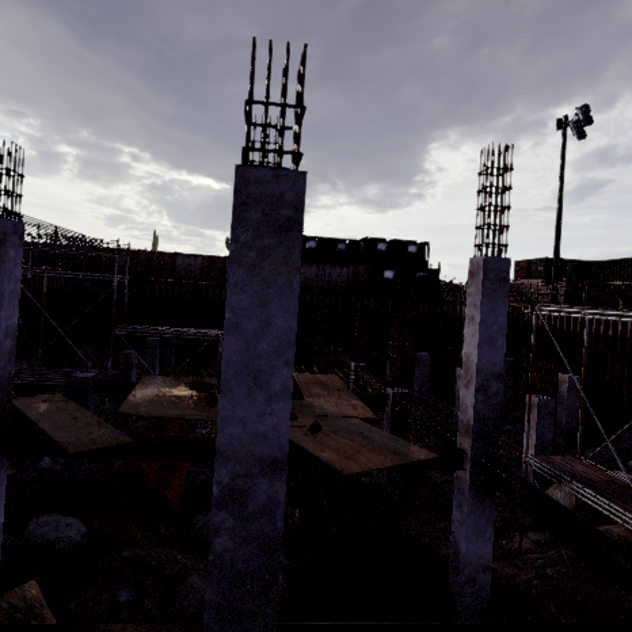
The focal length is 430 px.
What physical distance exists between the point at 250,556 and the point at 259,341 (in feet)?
5.90

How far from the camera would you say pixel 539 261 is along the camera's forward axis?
47675mm

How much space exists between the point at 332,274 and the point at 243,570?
1302 inches

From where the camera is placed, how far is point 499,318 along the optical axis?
9362 mm

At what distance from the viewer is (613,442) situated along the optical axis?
69.5 ft

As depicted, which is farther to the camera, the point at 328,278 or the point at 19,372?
the point at 328,278

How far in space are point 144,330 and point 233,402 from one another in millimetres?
15241

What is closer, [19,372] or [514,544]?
[514,544]

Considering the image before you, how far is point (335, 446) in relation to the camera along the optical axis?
9115mm

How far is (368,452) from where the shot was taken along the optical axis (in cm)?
898

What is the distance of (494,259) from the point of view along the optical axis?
9.27 meters

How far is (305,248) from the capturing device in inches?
1605

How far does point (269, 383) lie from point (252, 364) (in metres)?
0.21

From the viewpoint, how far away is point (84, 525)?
11930mm

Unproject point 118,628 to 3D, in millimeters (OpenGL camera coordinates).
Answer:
(-1784, -2802, -3984)

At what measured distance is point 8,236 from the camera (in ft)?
25.6

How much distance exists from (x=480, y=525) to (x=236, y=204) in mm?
8992

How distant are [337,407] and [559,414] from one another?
14.3 meters

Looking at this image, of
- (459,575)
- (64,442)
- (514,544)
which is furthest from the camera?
(514,544)

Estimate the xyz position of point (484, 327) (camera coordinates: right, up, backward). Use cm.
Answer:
(350, -22, -932)

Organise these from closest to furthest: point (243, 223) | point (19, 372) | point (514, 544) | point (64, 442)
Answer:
point (243, 223), point (64, 442), point (514, 544), point (19, 372)

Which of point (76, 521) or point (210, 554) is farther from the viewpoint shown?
point (76, 521)

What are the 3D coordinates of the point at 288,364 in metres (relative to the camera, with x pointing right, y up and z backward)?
(-0.24, -0.40, -3.67)
